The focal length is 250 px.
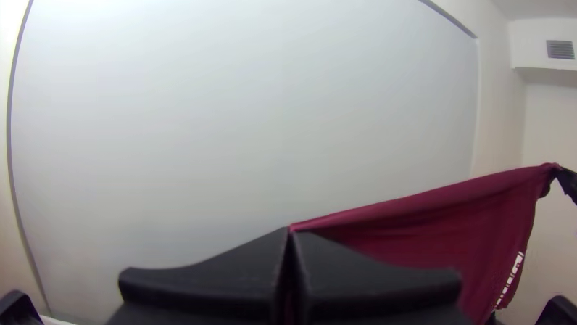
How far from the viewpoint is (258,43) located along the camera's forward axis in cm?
34.6

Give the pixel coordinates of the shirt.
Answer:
[428, 221]

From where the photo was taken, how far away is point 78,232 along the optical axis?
0.886 feet

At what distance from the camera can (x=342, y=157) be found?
0.436m

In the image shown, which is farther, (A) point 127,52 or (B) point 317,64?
(B) point 317,64

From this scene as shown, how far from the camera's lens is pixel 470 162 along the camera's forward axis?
0.666 metres

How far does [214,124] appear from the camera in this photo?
33.9cm

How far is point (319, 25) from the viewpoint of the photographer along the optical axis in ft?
1.249

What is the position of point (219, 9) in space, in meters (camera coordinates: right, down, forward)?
(-0.102, -0.229, 0.313)

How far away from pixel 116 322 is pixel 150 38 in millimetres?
361

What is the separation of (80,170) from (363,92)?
489mm

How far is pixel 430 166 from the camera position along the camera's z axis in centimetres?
55.8

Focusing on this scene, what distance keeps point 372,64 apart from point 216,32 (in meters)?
0.293

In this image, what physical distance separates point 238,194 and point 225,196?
1.9cm

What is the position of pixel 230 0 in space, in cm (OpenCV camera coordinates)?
(-8.7, -24.7, 31.6)

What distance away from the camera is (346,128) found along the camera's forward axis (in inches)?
16.98

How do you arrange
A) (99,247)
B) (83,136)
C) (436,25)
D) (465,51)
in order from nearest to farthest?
(83,136) → (99,247) → (436,25) → (465,51)

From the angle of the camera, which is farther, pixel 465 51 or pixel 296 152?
pixel 465 51
